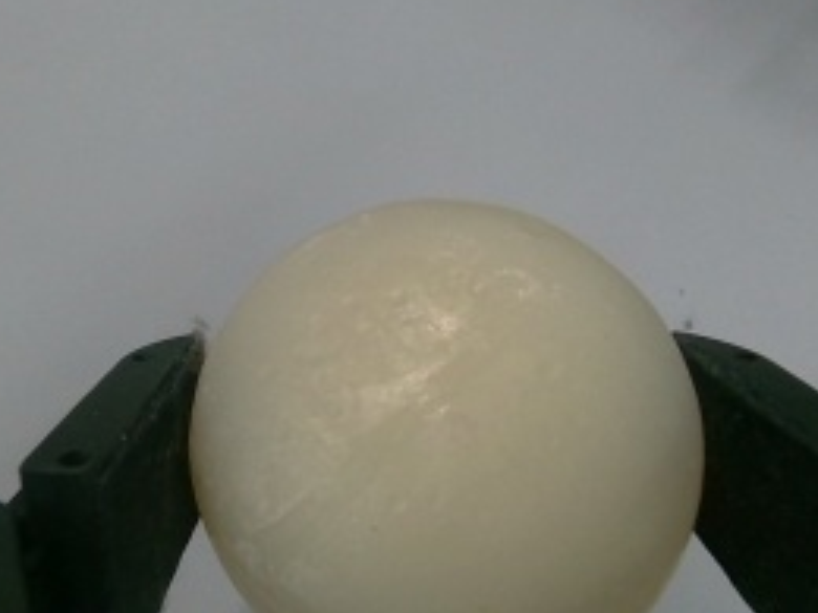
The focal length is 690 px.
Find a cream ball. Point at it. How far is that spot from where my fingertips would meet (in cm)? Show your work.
Where the fingertips would meet: at (423, 385), depth ≈ 11.4 cm
Cream ball: at (445, 435), depth ≈ 7.4 cm
Ahead = object depth - fingertip depth = 7.4 - 11.4 = -4.0 cm
Right of the fingertips ≈ -0.1 cm
Down from the fingertips ≈ 0.3 cm
Distance = √(ahead² + right² + down²) = √((-4.0)² + (-0.1)² + 0.3²) = 4.0 cm
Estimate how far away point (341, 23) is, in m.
0.243
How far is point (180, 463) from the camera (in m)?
0.085
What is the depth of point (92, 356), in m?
0.184
